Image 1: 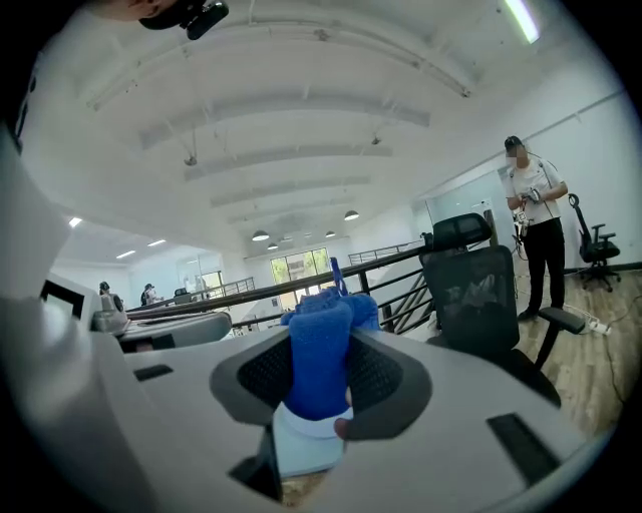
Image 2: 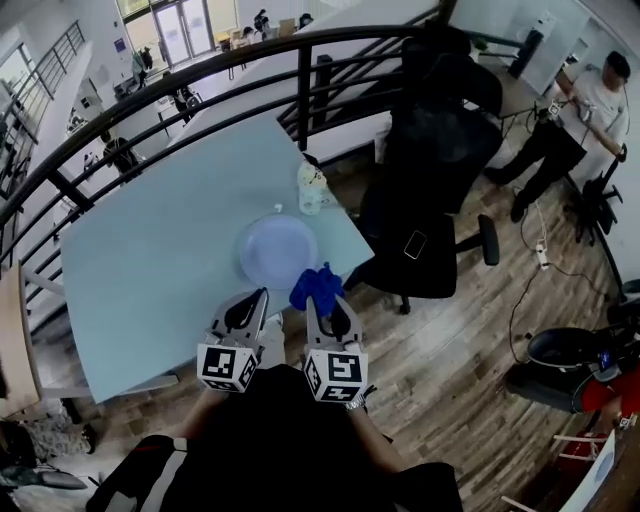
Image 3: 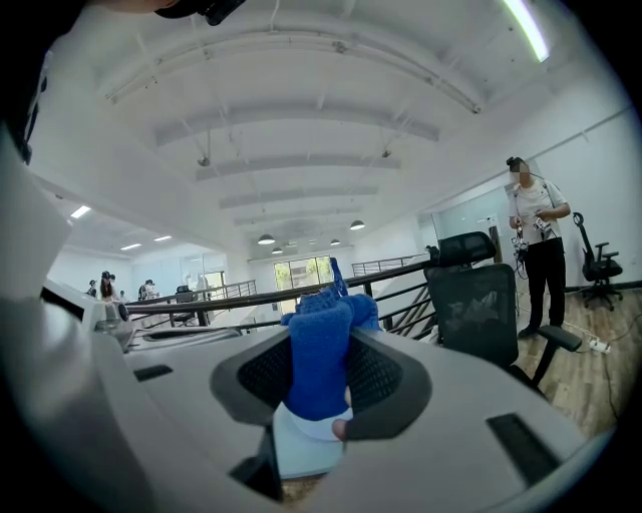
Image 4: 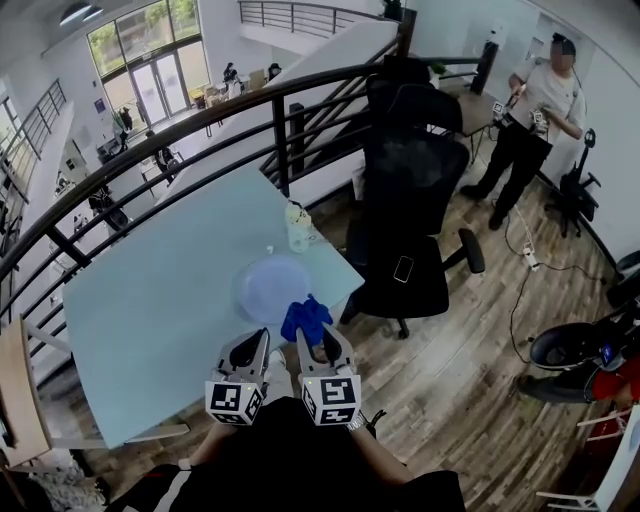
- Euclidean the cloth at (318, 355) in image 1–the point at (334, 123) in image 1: 3.62 m
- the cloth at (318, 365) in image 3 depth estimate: 0.08 m
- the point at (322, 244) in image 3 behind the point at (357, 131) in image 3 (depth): 4.54 m
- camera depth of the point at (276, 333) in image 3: 0.08 m
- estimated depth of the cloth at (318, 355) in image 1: 0.08 m
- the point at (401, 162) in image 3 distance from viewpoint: 3.78 m
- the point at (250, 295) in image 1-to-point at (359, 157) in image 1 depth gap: 2.73 m
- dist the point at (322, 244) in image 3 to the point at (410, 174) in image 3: 4.66 m
